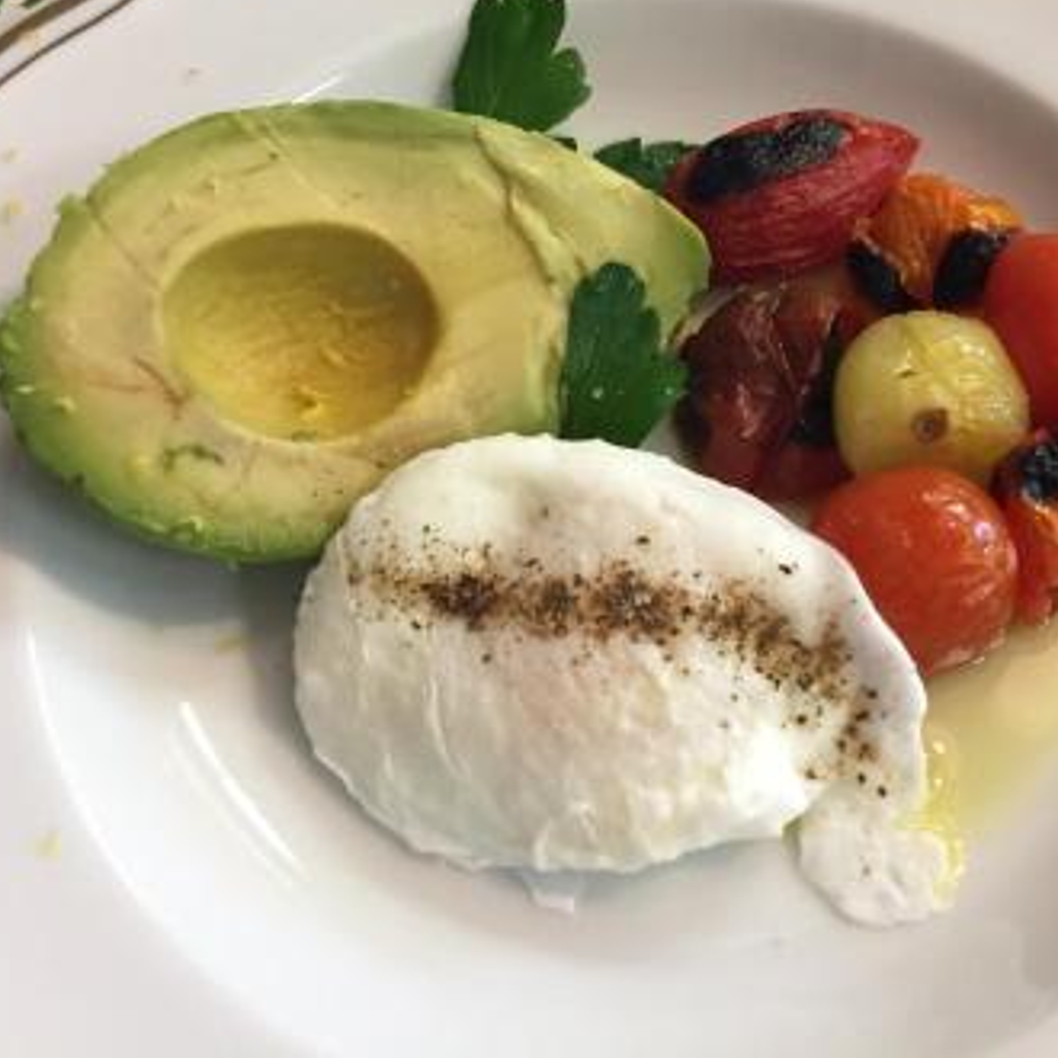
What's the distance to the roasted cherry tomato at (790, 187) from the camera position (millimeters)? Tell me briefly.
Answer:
Roughly 338 mm.
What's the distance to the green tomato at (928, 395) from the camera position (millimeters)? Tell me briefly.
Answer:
Roughly 324 mm.
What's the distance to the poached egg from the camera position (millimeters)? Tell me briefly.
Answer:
Roughly 300 mm.
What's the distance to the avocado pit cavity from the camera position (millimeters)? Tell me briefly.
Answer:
Roughly 328 mm.
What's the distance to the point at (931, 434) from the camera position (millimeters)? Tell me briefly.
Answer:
Roughly 325 mm.
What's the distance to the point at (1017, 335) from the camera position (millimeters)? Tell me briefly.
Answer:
Roughly 332 mm.
